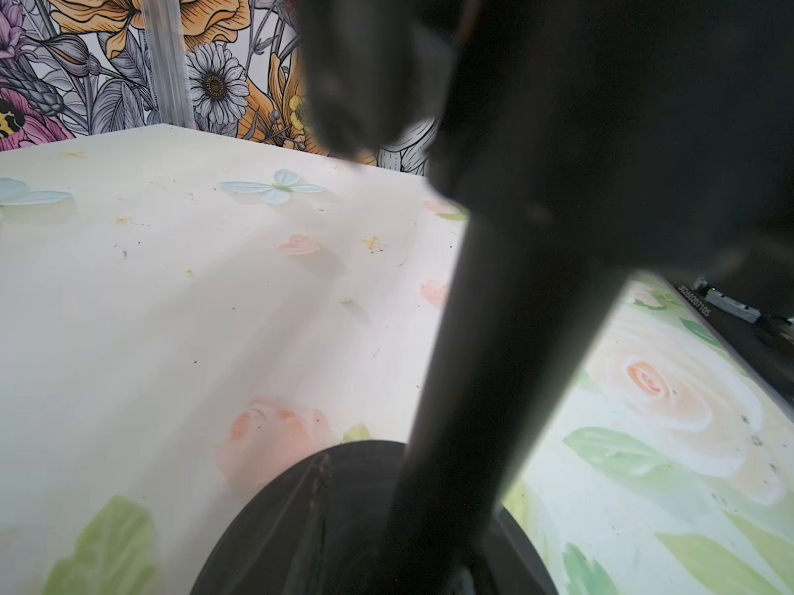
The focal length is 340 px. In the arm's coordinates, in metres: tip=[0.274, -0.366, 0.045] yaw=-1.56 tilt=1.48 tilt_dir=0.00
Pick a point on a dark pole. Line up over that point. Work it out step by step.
Dark pole: at (463, 447)
Where the gripper would land: (370, 553)
Offset right in the image ≈ 0.002 m
Offset up in the image ≈ -0.024 m, ignoring height (the point only appears above the landing spot because of the viewpoint)
Image right, in the arm's axes = (cos(yaw), sin(yaw)) = (cos(-1.56), sin(-1.56)) = (0.011, -1.000)
Image up, in the arm's axes = (-sin(yaw), cos(yaw)) = (1.000, 0.011)
Move = offset right * image right + offset up * image up = 0.002 * (0.011, -1.000) + (-0.024) * (1.000, 0.011) = (-0.024, -0.002) m
Goal = tip + move = (0.274, -0.366) + (-0.024, -0.002) = (0.250, -0.368) m
Distance to move = sqrt((-0.024)^2 + (-0.002)^2) = 0.024 m
Lined up already (within 0.02 m)? 0.024 >= 0.02, so no
